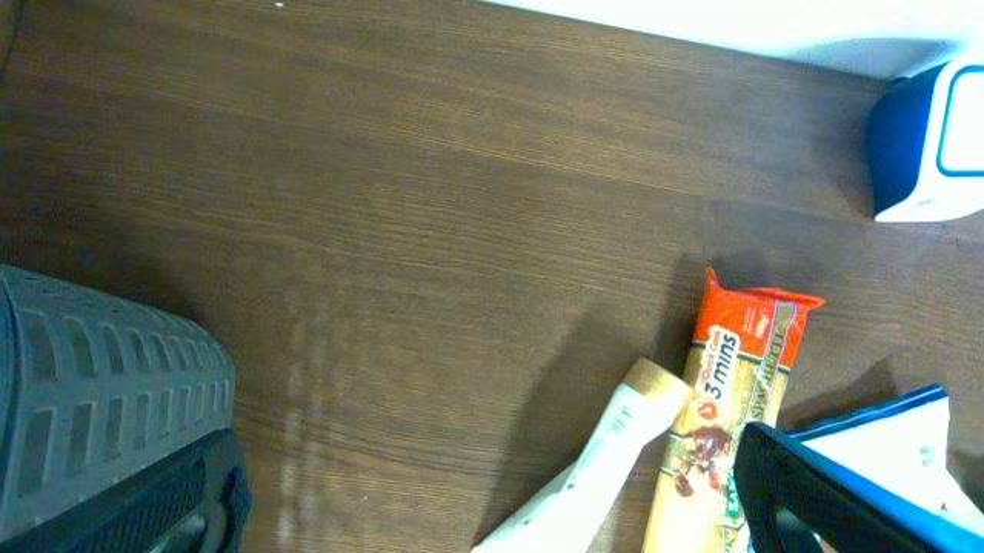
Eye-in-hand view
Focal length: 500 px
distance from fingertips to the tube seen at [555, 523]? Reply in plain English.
The tube seen at [555, 523] lies roughly 324mm from the fingertips.

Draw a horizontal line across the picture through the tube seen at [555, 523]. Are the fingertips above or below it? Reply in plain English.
In the picture, the fingertips are above the tube seen at [555, 523].

